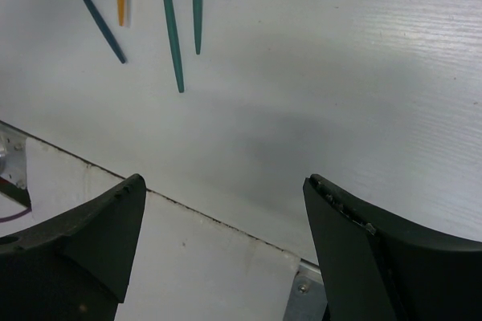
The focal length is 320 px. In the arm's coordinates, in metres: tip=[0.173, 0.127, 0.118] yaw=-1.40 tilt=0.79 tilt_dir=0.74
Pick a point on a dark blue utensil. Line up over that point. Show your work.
Dark blue utensil: pixel (88, 4)
Where the gripper would land: (302, 129)
Gap right in the image ≈ -0.239 m
Gap up in the image ≈ 0.120 m
Image right, in the arm's axes = (cos(yaw), sin(yaw)) = (cos(-1.40), sin(-1.40)) = (0.170, -0.985)
Image up, in the arm's axes = (-sin(yaw), cos(yaw)) = (0.985, 0.170)
Move = gap right · image right + gap up · image up = -0.239 · (0.170, -0.985) + 0.120 · (0.985, 0.170) = (0.078, 0.256) m
New position = tip + move = (0.173, 0.127) + (0.078, 0.256) = (0.251, 0.383) m
Distance to move = √(0.078² + 0.256²) = 0.268 m
Lined up to begin with (within 0.02 m)? 0.268 ≥ 0.02, so no
